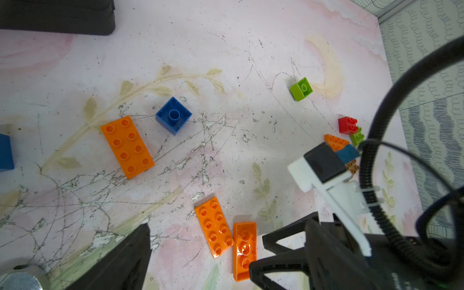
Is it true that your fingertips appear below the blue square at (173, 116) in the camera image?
Yes.

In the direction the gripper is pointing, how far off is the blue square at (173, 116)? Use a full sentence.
For the fingertips to be even with the blue square at (173, 116), the arm must advance 13.9 cm.

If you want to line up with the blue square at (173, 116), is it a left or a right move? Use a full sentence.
For alignment with the blue square at (173, 116), the direction of travel is left.

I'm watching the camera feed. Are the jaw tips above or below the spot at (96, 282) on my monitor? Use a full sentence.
In the photo, the jaw tips are above the spot at (96, 282).

